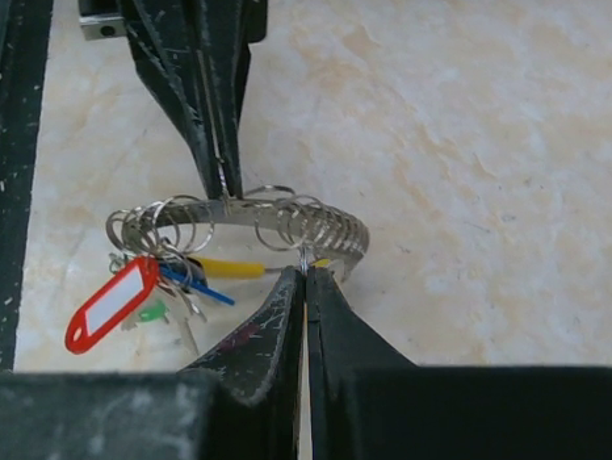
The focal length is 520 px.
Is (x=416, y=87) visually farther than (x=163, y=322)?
Yes

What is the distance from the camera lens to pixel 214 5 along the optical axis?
17.3 cm

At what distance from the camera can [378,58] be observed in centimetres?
41.3

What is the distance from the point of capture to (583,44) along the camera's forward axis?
0.445 metres

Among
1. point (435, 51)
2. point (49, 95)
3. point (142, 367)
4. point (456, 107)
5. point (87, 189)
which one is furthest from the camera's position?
point (435, 51)

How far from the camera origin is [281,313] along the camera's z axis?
0.349 ft

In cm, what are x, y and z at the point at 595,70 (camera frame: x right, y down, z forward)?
(25.2, -13.9, 43.0)

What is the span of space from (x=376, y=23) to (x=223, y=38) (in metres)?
0.292

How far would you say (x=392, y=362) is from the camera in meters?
0.083

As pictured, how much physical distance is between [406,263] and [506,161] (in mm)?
120

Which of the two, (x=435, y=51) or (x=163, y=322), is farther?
(x=435, y=51)

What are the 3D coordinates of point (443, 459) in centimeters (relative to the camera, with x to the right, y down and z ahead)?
(0.8, 1.4, 3.1)

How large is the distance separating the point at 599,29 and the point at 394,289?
34.1 cm

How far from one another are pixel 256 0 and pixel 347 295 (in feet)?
0.574

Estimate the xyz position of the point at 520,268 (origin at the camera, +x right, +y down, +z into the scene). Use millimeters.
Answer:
(140, 25, 332)

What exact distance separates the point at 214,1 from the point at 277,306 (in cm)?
11.5

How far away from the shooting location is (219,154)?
0.638ft

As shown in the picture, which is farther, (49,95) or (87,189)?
(49,95)

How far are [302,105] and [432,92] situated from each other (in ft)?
0.346

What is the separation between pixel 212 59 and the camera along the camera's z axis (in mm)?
179

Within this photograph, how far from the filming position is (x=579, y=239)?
13.64 inches

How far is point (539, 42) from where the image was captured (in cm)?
44.1

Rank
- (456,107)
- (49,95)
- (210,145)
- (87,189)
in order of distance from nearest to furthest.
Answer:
(210,145)
(87,189)
(49,95)
(456,107)
